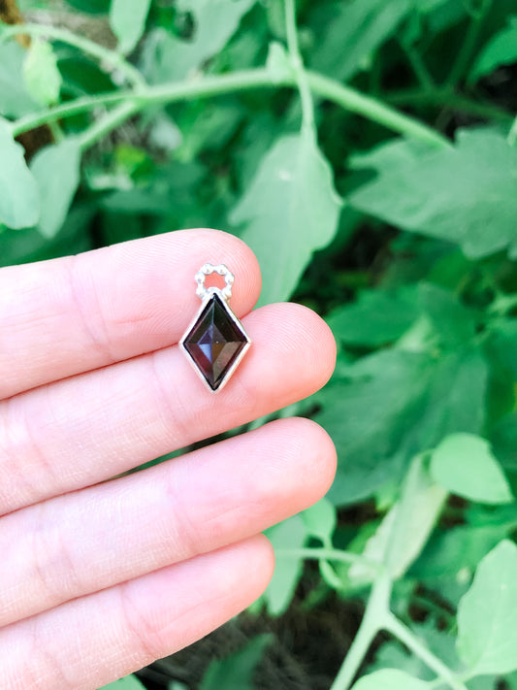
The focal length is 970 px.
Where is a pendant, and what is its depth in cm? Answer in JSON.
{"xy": [214, 332], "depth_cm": 13.6}
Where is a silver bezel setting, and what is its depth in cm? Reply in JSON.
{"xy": [237, 324], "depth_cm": 13.6}
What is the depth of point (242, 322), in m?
0.139
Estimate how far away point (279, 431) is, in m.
0.139
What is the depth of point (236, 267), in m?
0.137
